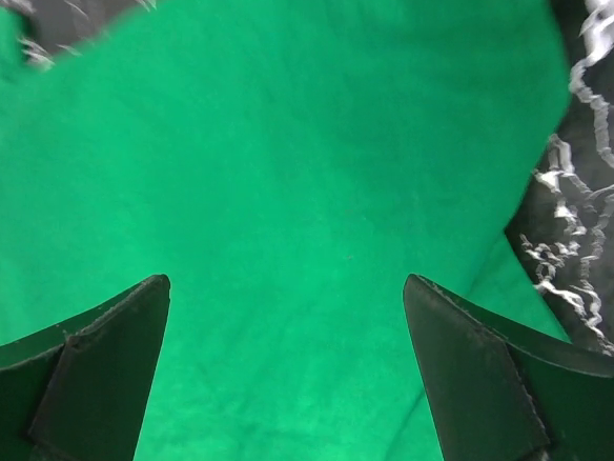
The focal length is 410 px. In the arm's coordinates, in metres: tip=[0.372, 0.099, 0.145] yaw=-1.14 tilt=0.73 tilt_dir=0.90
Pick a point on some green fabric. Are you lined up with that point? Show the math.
Green fabric: at (287, 142)
Where the gripper would land if lowered straight down: (365, 216)
Offset right in the image ≈ -0.053 m
Offset up in the image ≈ 0.047 m
Image right, in the arm's axes = (cos(yaw), sin(yaw)) = (cos(-1.14), sin(-1.14)) = (0.418, -0.909)
Image up, in the arm's axes = (-sin(yaw), cos(yaw)) = (0.909, 0.418)
Move = offset right × image right + offset up × image up = -0.053 × (0.418, -0.909) + 0.047 × (0.909, 0.418) = (0.021, 0.068) m
New position = tip + move = (0.372, 0.099) + (0.021, 0.068) = (0.393, 0.167) m
Length of the move = √(0.021² + 0.068²) = 0.071 m
Lined up (within 0.02 m)? 0.071 ≥ 0.02, so no
